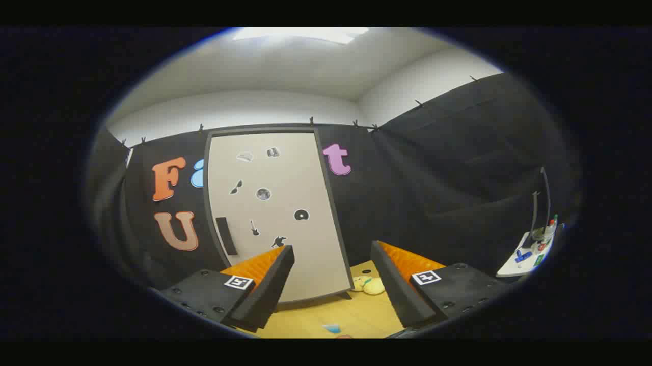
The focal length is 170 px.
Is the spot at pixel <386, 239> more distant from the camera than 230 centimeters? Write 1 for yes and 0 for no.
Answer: 0
